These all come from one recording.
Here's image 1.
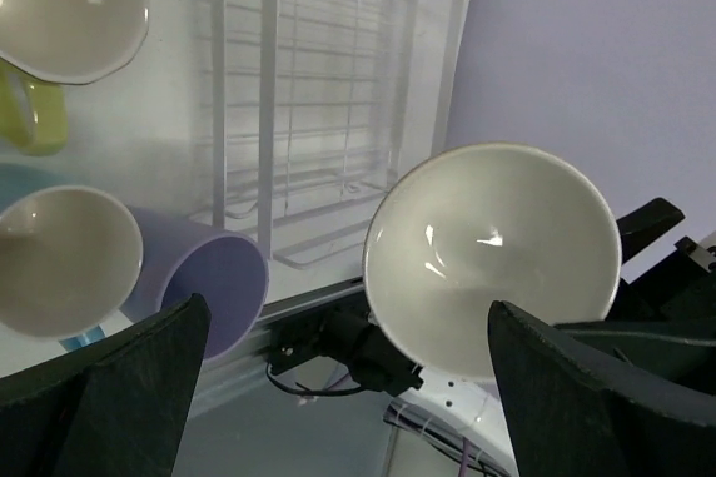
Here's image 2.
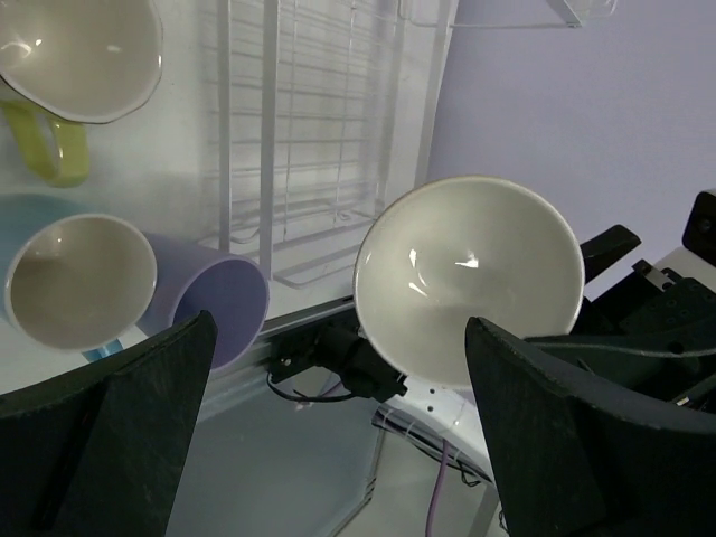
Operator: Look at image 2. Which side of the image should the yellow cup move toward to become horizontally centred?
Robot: Right
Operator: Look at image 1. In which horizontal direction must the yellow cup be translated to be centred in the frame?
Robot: Right
